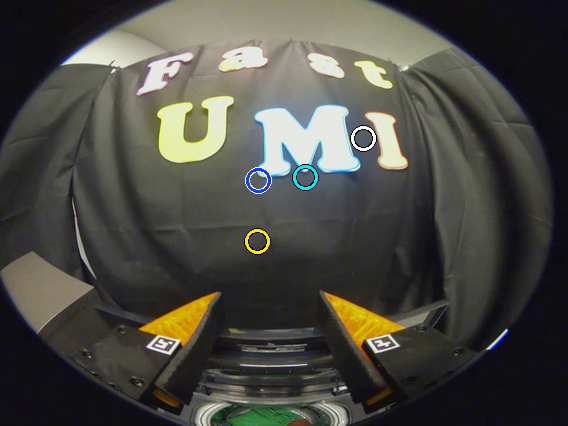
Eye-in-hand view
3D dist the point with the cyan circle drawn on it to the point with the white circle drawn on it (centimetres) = 31.3
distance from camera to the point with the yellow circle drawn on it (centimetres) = 66.3
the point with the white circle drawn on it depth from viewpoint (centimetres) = 66.4
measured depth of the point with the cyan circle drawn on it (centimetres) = 64.9
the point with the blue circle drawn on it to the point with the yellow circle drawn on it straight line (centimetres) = 24.5
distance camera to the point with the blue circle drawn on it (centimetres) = 65.4
